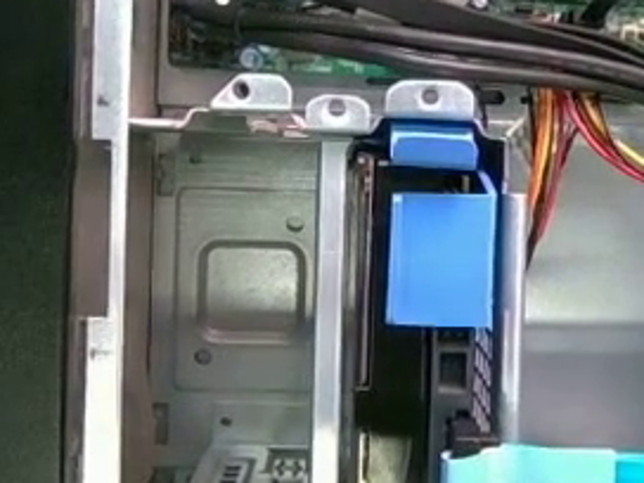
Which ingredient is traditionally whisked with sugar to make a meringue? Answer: Egg whites
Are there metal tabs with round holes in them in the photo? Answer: Yes, there are metal tabs with round holes in them.
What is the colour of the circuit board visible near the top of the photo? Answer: Green
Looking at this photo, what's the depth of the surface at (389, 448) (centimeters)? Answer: 19.1
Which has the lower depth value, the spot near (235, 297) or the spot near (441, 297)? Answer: spot near (441, 297)
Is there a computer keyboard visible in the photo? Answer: No
